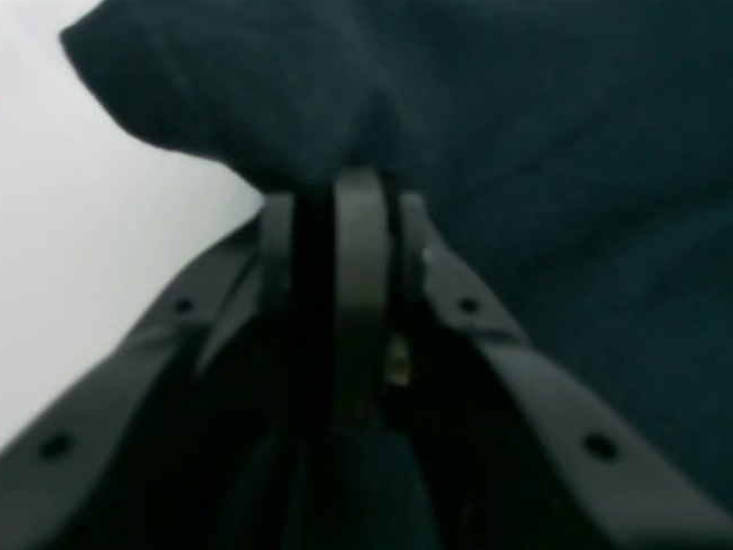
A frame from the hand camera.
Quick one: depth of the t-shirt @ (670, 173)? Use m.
0.139
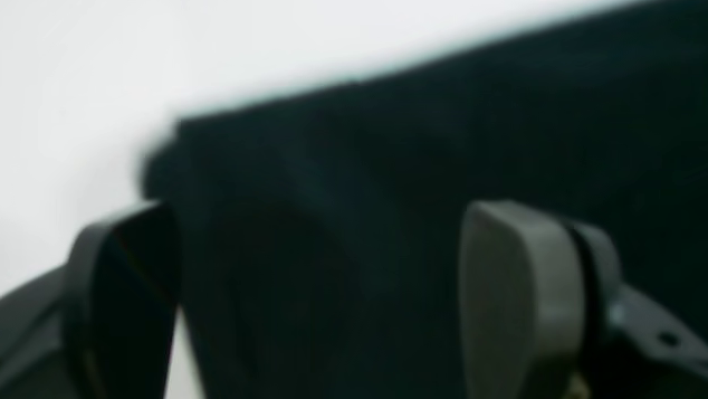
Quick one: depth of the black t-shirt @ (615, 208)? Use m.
0.164
